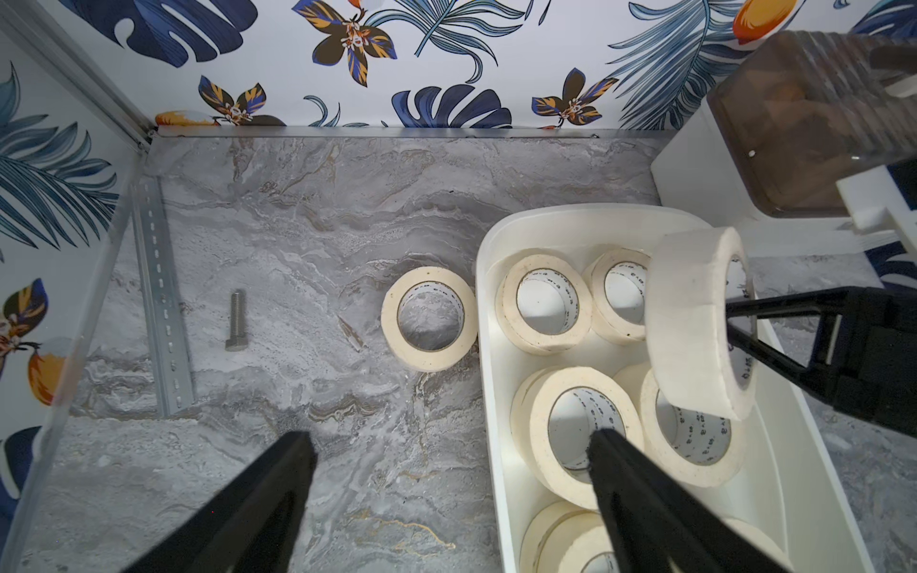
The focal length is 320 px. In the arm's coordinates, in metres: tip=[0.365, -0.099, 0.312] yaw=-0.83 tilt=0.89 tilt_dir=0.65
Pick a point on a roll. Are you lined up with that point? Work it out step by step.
Roll: pixel (698, 267)
Spot straight below the gripper: (422, 430)
Gap right in the image: about 0.164 m
Gap up in the image: about 0.090 m
Image right, in the arm's axes = (cos(yaw), sin(yaw)) = (cos(-0.83), sin(-0.83)) = (0.675, -0.738)
Image up, in the arm's axes = (-sin(yaw), cos(yaw)) = (0.738, 0.675)
Move = gap right * image right + gap up * image up = 0.164 * (0.675, -0.738) + 0.090 * (0.738, 0.675) = (0.177, -0.060) m
New position = tip + move = (0.365, -0.099) + (0.177, -0.060) = (0.542, -0.159) m
Length of the move = sqrt(0.177^2 + (-0.060)^2) = 0.187 m
Lined up (within 0.02 m)? 0.187 >= 0.02, so no
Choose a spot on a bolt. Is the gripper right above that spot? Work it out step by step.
Bolt: pixel (237, 343)
Spot straight below the gripper: (422, 430)
Gap right in the image: about -0.209 m
Gap up in the image: about 0.084 m
Image right, in the arm's axes = (cos(yaw), sin(yaw)) = (cos(-0.83), sin(-0.83)) = (0.675, -0.738)
Image up, in the arm's axes = (-sin(yaw), cos(yaw)) = (0.738, 0.675)
Move = gap right * image right + gap up * image up = -0.209 * (0.675, -0.738) + 0.084 * (0.738, 0.675) = (-0.079, 0.211) m
New position = tip + move = (0.365, -0.099) + (-0.079, 0.211) = (0.286, 0.112) m
Length of the move = sqrt((-0.079)^2 + 0.211^2) = 0.225 m
Lined up (within 0.02 m)? 0.225 >= 0.02, so no
